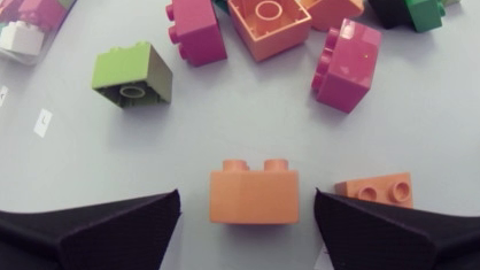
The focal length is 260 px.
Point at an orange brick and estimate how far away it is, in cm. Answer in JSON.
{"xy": [253, 194], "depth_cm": 8.9}
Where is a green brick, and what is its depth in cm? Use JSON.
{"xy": [133, 75], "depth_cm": 10.6}
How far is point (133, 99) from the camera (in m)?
0.136
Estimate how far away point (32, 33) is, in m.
0.139
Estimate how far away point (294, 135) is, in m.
0.125
